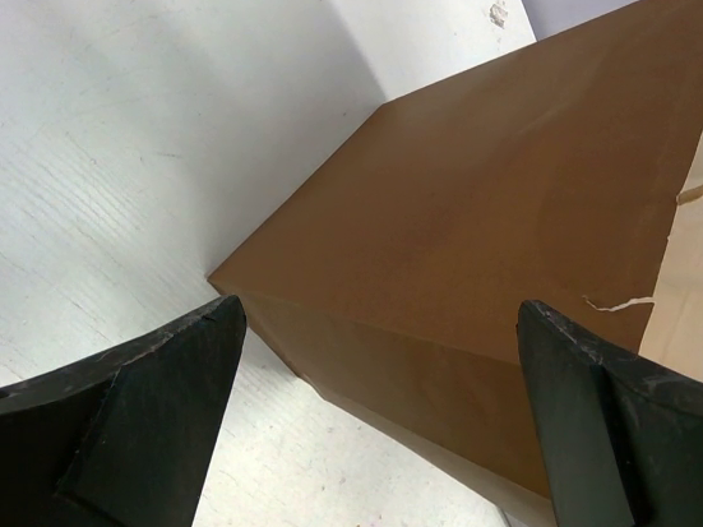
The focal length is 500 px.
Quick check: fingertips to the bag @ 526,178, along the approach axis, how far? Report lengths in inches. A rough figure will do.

3 inches.

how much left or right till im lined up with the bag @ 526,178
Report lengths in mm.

Right by 61 millimeters.

